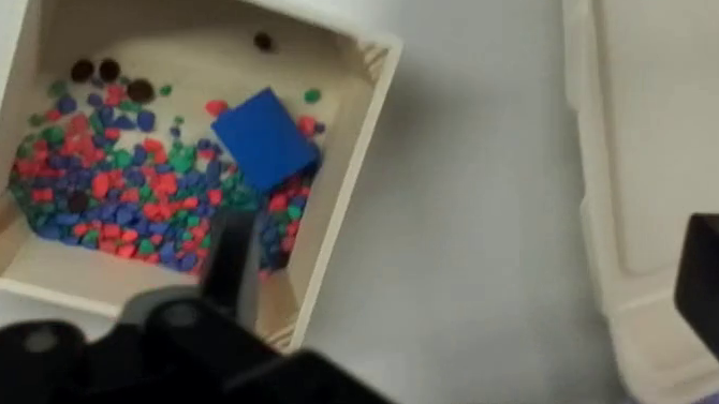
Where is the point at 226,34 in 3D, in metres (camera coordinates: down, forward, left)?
(-0.071, 0.325, 0.056)

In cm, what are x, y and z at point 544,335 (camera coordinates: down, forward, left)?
(6.6, 39.8, -9.1)

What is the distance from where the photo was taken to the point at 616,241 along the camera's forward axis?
0.370 metres

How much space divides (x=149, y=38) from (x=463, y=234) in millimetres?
168

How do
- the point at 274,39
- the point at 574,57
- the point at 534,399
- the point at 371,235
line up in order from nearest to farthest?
the point at 574,57
the point at 274,39
the point at 371,235
the point at 534,399

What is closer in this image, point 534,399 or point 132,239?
point 132,239

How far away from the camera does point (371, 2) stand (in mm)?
339

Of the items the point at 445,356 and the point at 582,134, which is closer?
the point at 582,134

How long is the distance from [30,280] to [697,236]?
0.746 ft

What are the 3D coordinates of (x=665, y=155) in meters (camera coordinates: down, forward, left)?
(-0.022, 0.372, -0.142)

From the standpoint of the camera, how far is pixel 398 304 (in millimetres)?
378

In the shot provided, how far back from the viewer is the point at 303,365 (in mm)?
96

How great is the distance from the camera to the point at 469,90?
1.175ft

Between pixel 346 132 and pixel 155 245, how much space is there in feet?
0.329

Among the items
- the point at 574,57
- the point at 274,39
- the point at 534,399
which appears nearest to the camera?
the point at 574,57

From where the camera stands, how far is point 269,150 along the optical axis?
325 millimetres

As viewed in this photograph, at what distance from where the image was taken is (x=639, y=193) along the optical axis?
373mm

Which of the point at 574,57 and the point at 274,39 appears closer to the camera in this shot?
the point at 574,57

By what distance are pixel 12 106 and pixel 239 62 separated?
0.093 m

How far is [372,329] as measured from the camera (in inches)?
14.92

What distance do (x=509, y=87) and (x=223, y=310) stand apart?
267 millimetres

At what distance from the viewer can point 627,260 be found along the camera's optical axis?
0.379 m

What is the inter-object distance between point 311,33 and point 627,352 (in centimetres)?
18.9
